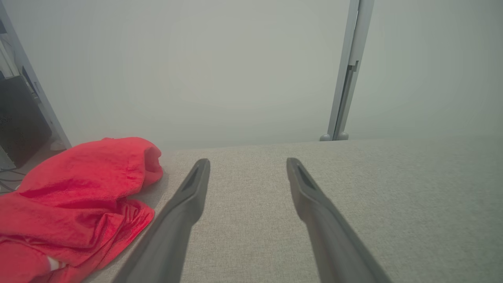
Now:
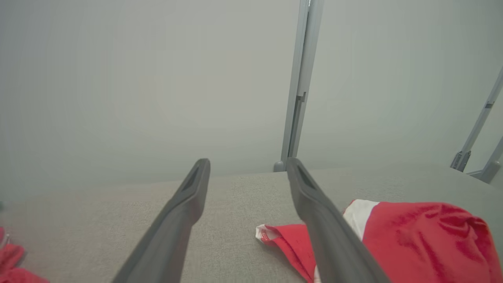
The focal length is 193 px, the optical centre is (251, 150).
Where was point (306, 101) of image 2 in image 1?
[358, 70]
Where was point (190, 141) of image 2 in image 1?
[241, 113]
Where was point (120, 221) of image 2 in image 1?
hidden
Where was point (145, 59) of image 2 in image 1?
[203, 36]
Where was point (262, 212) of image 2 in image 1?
[317, 170]
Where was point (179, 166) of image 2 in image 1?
[231, 137]
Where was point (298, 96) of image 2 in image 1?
[349, 66]
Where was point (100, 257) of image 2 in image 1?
hidden
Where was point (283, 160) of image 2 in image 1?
[329, 132]
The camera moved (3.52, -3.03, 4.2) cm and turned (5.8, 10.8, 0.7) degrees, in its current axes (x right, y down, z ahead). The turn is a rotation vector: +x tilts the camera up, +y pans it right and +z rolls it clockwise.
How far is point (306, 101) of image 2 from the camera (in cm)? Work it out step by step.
Match in image 1: (358, 70)
Lens distortion: small
Without the rotation = (358, 70) rotated by (-5.8, -10.8, -0.7) degrees = (311, 96)
Parallax in x = 311 - 306 = 5 px, too small to triangulate
Depth: about 69.5 cm
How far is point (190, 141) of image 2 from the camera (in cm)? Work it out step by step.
Match in image 1: (241, 113)
Lens distortion: small
Without the rotation = (241, 113) rotated by (-5.8, -10.8, -0.7) degrees = (204, 133)
Parallax in x = 204 - 190 = 14 px
Pixels from centre = 204 - 251 = -47 px
Depth = (focal length * move right - pixels from centre * move ahead) / parallax = (193 * 3.52 - (-47) * 4.2) / 14 = (679.36 - (-197.4)) / 14 = 876.76 / 14 = 62.6 cm
